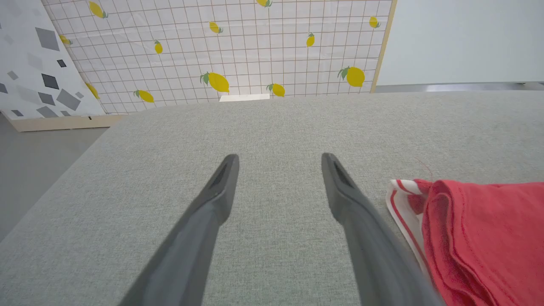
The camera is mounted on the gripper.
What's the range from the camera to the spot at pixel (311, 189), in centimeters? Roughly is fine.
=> approximately 23 centimeters
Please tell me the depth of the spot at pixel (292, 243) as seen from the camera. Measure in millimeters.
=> approximately 186 millimeters
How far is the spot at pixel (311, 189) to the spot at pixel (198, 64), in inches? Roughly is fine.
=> approximately 32 inches
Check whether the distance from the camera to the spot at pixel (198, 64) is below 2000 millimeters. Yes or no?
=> yes
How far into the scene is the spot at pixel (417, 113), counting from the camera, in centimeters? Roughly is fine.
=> approximately 34 centimeters
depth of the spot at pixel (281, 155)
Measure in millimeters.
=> approximately 273 millimeters
